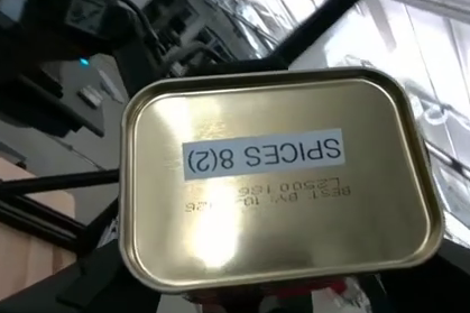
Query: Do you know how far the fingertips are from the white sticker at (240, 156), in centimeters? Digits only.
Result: 4.3
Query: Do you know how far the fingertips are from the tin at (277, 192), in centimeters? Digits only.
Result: 4.1
